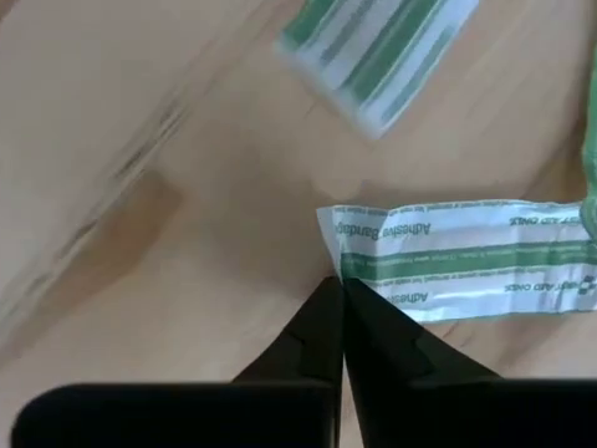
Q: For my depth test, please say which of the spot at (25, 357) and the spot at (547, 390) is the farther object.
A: The spot at (25, 357).
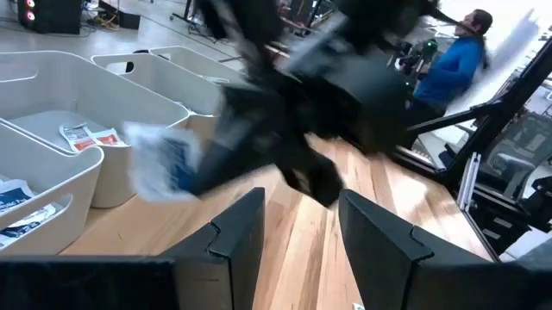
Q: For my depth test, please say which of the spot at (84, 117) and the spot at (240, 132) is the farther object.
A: The spot at (84, 117).
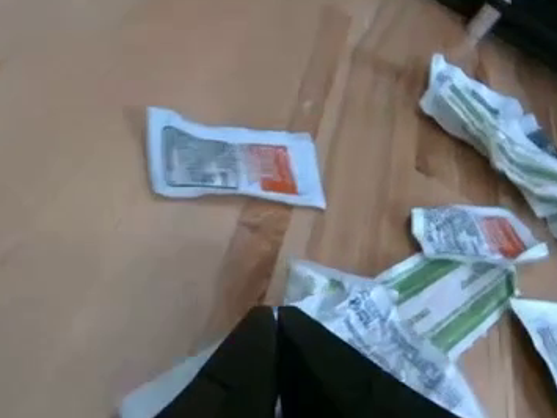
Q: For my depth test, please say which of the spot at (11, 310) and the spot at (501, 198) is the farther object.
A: The spot at (501, 198).
